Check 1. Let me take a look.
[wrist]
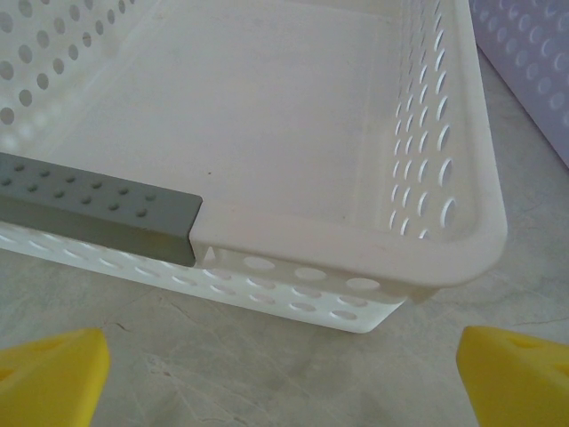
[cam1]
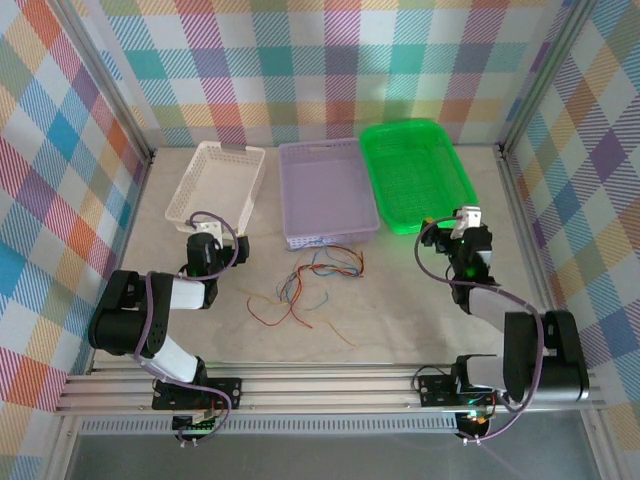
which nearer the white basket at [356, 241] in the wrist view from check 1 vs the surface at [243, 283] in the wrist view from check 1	The white basket at [356, 241] in the wrist view from check 1
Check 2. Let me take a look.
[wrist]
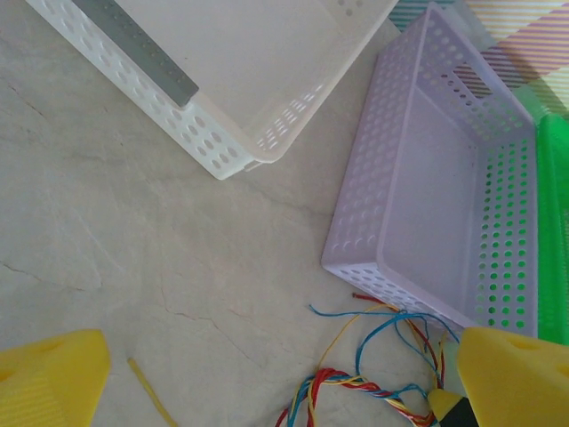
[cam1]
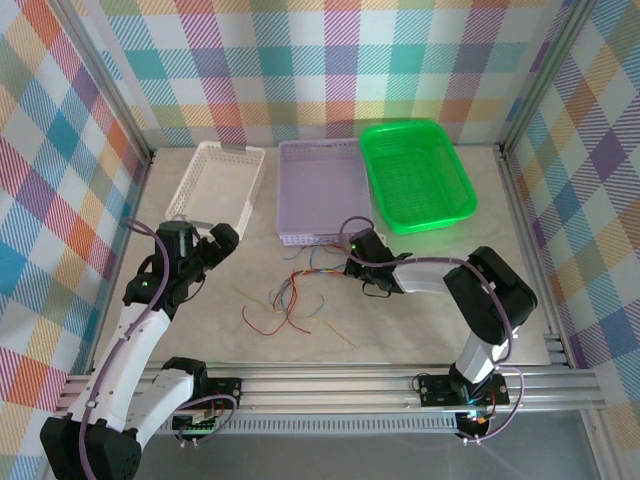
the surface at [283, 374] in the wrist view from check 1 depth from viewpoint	0.132 m
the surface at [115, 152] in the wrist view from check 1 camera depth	0.188 m
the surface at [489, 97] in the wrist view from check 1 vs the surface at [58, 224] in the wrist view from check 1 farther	The surface at [489, 97] in the wrist view from check 1
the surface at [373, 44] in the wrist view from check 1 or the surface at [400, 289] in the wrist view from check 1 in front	The surface at [400, 289] in the wrist view from check 1
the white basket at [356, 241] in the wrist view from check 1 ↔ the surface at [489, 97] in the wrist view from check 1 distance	0.227 m
